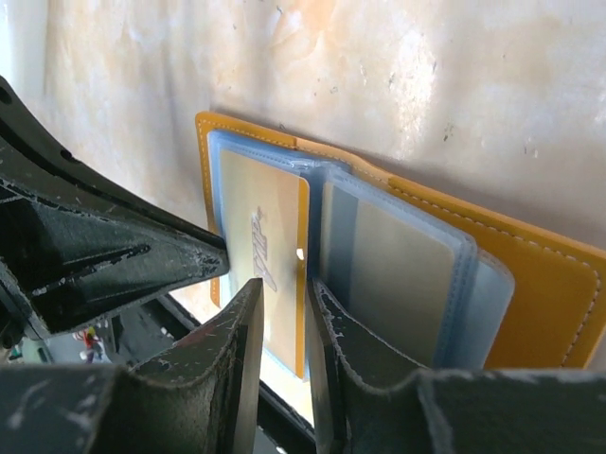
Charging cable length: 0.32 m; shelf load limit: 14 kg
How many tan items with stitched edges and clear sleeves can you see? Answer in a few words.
Just one.
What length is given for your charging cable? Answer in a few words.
It's 0.32 m.
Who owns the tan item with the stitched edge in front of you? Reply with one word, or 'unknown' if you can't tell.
Unknown
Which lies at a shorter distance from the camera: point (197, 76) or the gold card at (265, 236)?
The gold card at (265, 236) is nearer.
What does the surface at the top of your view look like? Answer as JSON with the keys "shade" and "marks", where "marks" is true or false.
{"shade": "light", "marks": true}
